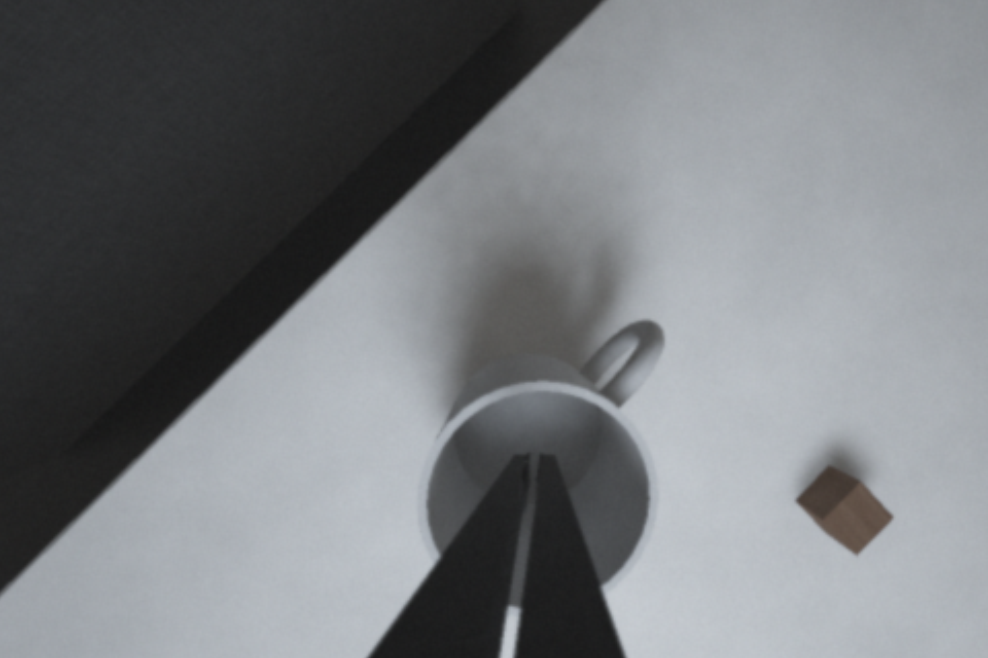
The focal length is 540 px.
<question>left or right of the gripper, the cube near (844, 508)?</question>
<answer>right</answer>
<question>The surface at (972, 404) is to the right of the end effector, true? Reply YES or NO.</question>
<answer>YES</answer>
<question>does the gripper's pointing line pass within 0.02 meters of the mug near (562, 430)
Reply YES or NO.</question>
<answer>NO</answer>
